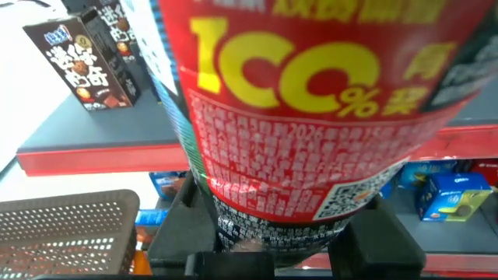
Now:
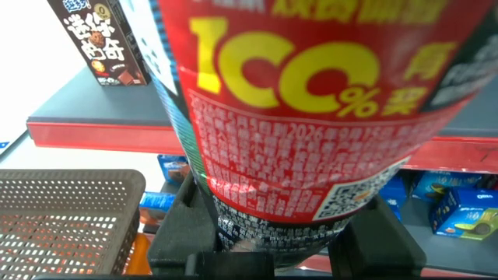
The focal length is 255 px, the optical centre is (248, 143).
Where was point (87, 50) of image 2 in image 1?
[71, 79]
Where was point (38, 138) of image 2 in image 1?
[29, 168]
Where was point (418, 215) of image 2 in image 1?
[405, 204]
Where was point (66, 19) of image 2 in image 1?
[48, 51]
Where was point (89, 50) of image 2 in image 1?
[73, 78]
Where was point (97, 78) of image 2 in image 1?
[83, 105]
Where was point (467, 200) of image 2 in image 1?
[446, 185]
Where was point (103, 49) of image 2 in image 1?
[86, 76]
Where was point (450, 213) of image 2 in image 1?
[432, 199]
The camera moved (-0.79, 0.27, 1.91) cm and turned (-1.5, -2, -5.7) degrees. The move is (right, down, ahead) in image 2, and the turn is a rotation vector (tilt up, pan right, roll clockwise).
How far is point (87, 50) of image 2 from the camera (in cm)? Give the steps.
In image 1: (71, 79)
Lens distortion: small
Without the rotation = (71, 79) rotated by (1.5, 2, 5.7) degrees = (90, 57)
Parallax in y = 57 - 50 = 7 px, too small to triangulate
Depth by eye ≈ 36.4 cm
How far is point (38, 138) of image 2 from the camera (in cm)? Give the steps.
In image 1: (29, 168)
Lens distortion: small
Without the rotation = (29, 168) rotated by (1.5, 2, 5.7) degrees = (43, 140)
Parallax in x = 43 - 38 = 5 px, too small to triangulate
Depth by eye ≈ 38.4 cm
